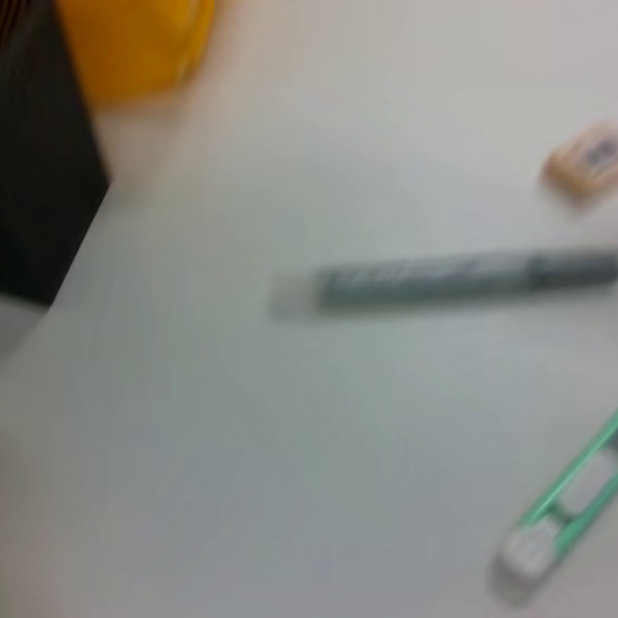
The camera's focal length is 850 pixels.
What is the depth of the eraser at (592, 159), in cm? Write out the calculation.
Actual size ≈ 2.5 cm
Opposite edges: (578, 137), (611, 188)
Apparent size = √((611 − 578)² + (188 − 137)²) = 61 px
Depth = focal length × actual size / apparent size = 850 × 2.5 / 61 = 34.8 cm
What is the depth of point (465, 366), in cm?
31.6
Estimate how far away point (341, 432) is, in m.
0.308
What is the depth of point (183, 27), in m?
0.332
